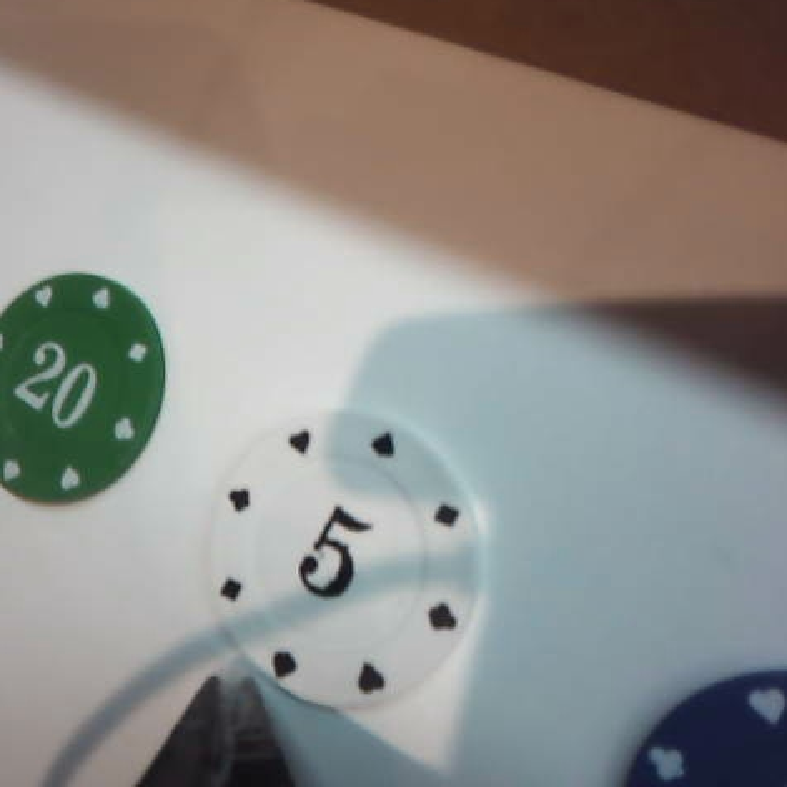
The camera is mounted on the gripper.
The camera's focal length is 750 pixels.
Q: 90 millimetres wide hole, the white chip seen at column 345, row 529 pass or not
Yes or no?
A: yes
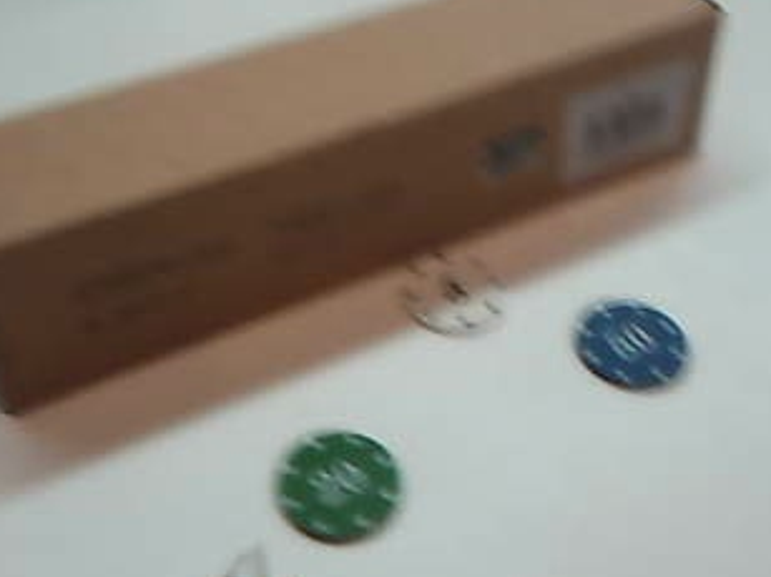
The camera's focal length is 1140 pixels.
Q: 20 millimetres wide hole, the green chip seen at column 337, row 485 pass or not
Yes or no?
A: no
